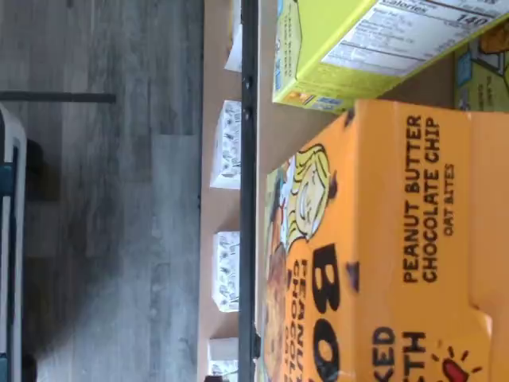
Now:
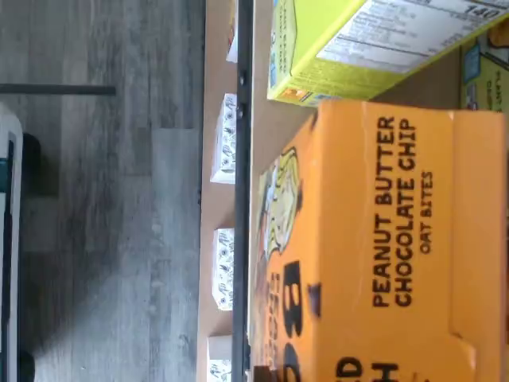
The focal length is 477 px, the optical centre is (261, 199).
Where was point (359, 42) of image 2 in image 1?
[361, 48]
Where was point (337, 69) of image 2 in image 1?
[340, 73]
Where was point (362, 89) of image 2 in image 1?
[362, 92]
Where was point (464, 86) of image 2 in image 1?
[458, 89]
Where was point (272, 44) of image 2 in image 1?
[277, 51]
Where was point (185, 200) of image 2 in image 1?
[185, 205]
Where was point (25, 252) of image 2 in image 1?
[27, 257]
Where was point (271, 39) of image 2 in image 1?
[276, 46]
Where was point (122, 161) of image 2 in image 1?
[123, 166]
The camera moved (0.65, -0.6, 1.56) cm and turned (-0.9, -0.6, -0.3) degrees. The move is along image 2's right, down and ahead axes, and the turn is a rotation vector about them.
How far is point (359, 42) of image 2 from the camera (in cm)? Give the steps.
Same point in image 1: (361, 48)
Lens distortion: small
Corrected for the turn = (361, 48) rotated by (0.9, 0.6, 0.3) degrees = (368, 40)
Disparity in x = 368 - 359 = 9 px, too small to triangulate
Estimated depth ≈ 18.1 cm
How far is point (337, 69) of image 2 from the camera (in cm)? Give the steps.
Same point in image 1: (340, 73)
Lens distortion: small
Corrected for the turn = (340, 73) rotated by (0.9, 0.6, 0.3) degrees = (346, 65)
Disparity in x = 346 - 337 = 9 px, too small to triangulate
Estimated depth ≈ 20.9 cm
